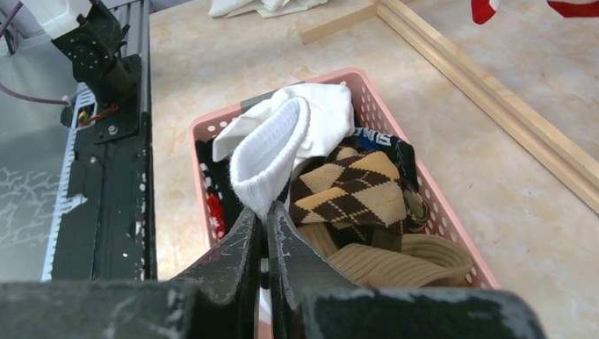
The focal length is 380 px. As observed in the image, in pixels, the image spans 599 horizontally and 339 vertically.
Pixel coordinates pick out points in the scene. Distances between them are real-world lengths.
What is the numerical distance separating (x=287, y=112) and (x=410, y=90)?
396mm

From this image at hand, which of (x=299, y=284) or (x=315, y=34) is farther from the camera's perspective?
(x=315, y=34)

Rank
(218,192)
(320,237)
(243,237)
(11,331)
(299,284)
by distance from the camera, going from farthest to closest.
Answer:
(218,192), (320,237), (243,237), (299,284), (11,331)

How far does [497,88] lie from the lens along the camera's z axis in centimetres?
44.0

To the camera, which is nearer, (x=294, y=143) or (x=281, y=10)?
(x=294, y=143)

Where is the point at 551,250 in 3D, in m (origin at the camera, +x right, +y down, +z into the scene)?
(0.238, 0.077, 0.374)

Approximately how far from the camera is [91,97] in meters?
0.620

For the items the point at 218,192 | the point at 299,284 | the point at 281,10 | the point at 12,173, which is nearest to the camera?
the point at 299,284

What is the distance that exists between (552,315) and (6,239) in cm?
61.5

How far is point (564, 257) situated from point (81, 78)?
0.620m

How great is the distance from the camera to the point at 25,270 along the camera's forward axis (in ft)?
1.445

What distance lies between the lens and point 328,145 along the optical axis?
0.358m

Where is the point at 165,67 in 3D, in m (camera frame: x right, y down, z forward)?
(-0.232, -0.177, 0.639)

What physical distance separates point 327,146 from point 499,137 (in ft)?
0.752

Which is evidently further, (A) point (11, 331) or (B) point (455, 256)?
(B) point (455, 256)

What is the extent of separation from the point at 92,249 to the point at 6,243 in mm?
132

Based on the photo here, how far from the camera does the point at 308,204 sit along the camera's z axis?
0.328 metres

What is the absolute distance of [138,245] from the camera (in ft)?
1.452

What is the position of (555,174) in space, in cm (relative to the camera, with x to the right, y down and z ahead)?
(26.7, 0.5, 41.0)

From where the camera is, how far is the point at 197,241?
436 mm

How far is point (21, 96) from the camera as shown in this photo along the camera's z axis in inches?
24.85

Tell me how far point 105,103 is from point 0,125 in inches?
8.23

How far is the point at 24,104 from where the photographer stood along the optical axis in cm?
63.3
